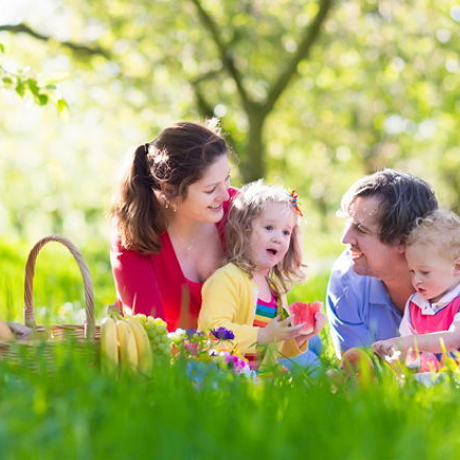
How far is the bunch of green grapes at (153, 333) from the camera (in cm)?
327.5
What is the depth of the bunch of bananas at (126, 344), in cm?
300.6
